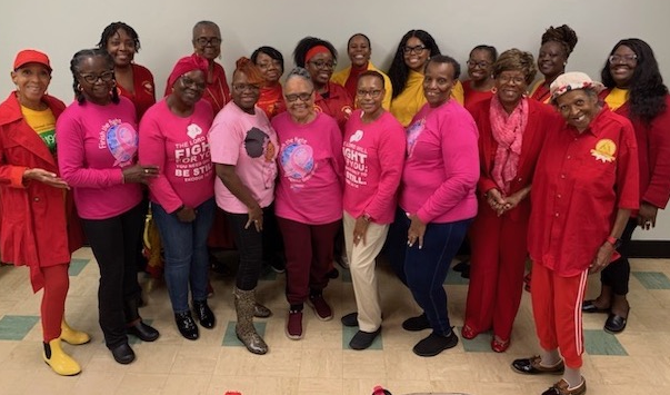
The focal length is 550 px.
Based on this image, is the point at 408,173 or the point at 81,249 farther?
the point at 81,249

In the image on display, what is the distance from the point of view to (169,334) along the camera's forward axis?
303cm

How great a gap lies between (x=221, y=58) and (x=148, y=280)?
1530 millimetres

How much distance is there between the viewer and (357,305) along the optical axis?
308 centimetres

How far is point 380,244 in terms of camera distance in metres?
2.74

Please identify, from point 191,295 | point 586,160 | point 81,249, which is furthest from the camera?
point 81,249

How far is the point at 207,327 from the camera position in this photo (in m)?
3.09

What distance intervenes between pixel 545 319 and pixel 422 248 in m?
0.63

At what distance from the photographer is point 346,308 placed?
3.29 meters

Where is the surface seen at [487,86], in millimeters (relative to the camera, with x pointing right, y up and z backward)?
(895, 653, -3259)

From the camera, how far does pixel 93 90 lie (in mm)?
2365

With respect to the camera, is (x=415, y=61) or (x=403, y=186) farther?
(x=415, y=61)

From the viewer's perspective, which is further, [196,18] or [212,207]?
[196,18]

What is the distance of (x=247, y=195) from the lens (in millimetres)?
2590

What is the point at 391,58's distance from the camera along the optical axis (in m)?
3.64

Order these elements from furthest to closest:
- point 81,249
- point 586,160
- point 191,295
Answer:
1. point 81,249
2. point 191,295
3. point 586,160

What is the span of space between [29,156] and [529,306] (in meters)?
2.79

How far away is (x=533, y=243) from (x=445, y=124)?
659 mm

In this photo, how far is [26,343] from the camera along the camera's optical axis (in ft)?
9.63

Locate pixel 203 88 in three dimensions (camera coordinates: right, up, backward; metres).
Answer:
(-0.60, 0.50, -2.53)

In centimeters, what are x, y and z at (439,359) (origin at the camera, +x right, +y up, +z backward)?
(53, -83, -282)

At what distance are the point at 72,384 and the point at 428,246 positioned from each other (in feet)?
5.94

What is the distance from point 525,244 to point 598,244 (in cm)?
45
